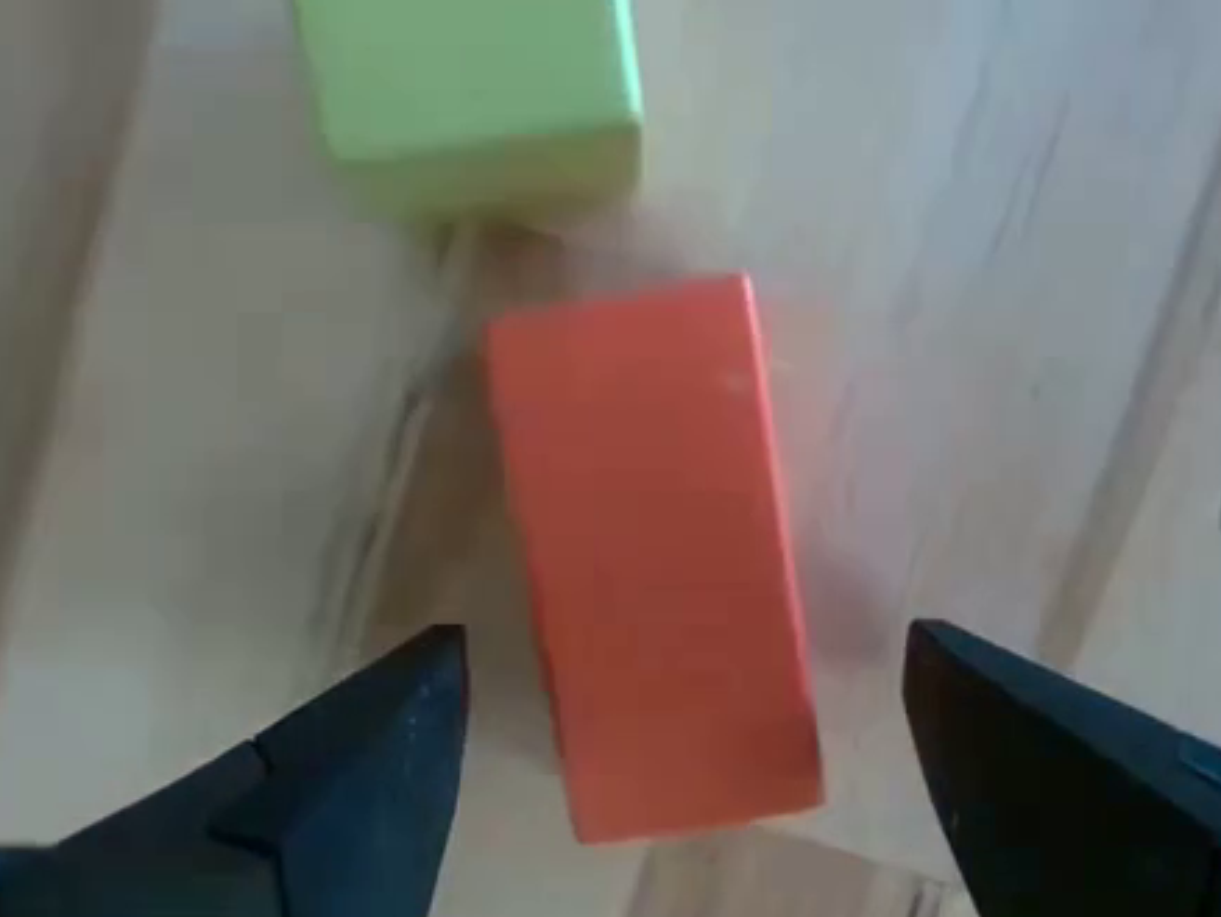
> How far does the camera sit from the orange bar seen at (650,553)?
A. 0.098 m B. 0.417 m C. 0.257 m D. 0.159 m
A
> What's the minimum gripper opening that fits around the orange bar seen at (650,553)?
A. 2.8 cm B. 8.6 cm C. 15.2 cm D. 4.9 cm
A
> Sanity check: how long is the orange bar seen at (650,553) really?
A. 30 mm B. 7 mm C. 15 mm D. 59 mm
D
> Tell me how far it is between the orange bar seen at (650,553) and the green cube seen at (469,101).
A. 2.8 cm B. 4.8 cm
B
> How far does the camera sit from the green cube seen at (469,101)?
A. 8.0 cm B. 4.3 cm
A
